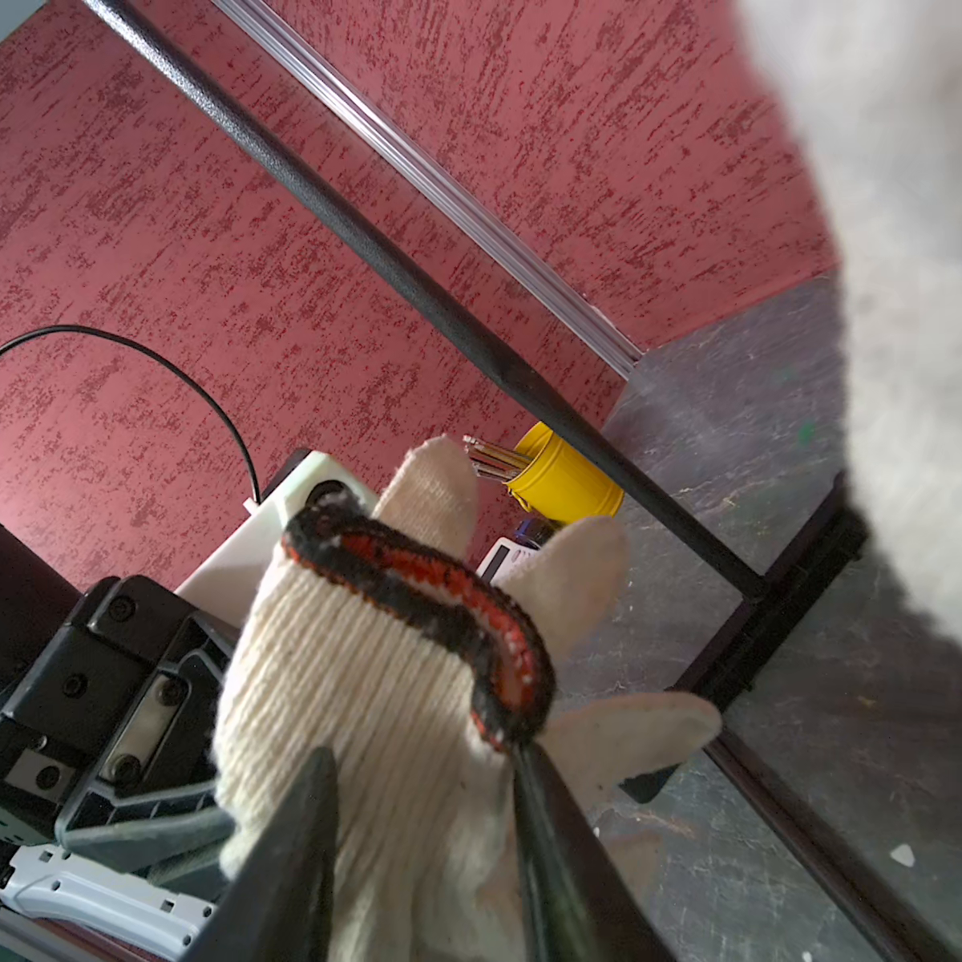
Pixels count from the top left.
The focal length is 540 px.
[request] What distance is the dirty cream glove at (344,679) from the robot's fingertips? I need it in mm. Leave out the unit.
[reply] 22
